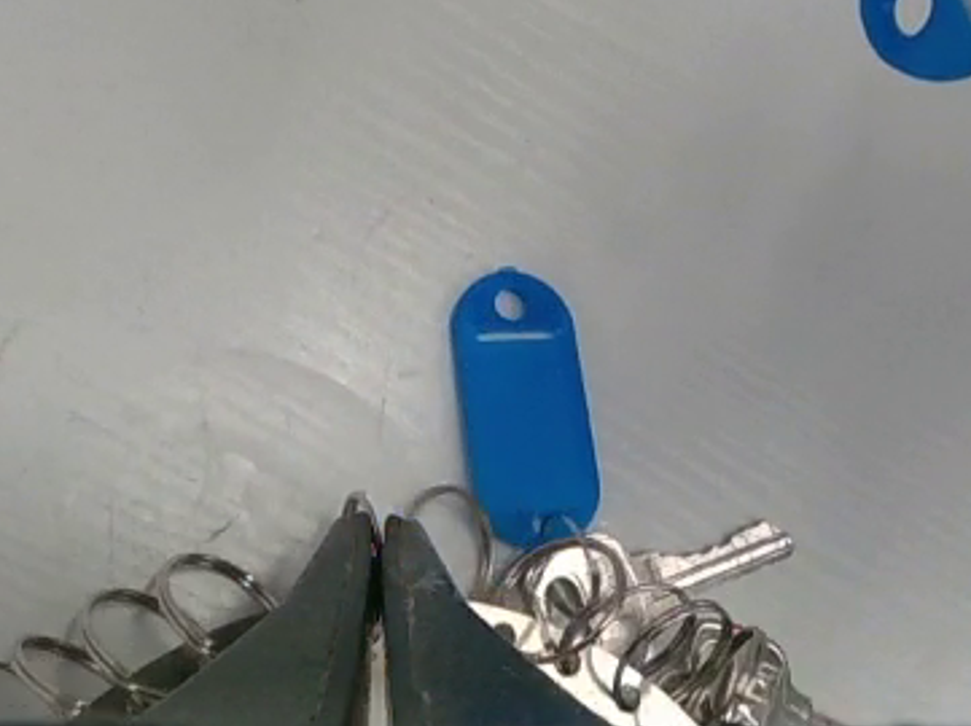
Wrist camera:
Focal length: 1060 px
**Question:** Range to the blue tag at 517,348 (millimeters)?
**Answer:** 182 millimeters

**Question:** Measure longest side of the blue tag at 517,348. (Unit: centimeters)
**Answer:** 4.7 centimeters

